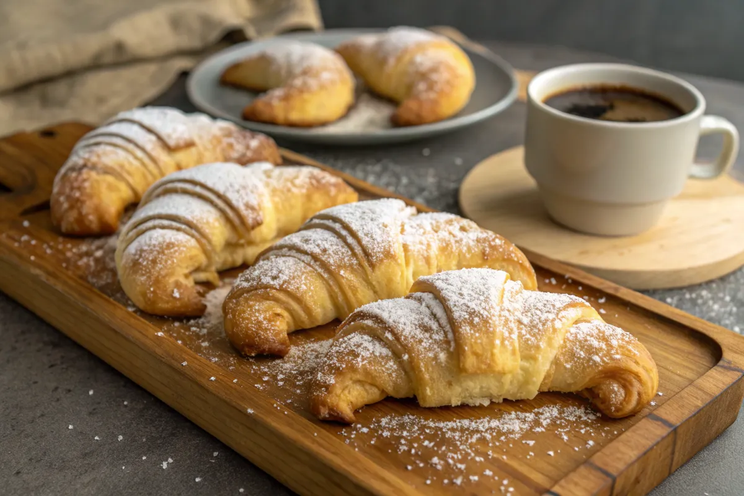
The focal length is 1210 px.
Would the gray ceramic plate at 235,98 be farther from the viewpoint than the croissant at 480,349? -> Yes.
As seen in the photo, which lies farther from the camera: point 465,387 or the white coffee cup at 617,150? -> The white coffee cup at 617,150.
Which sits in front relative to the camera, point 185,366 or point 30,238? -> Point 185,366.
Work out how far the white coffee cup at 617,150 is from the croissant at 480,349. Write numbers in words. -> Fifteen centimetres.
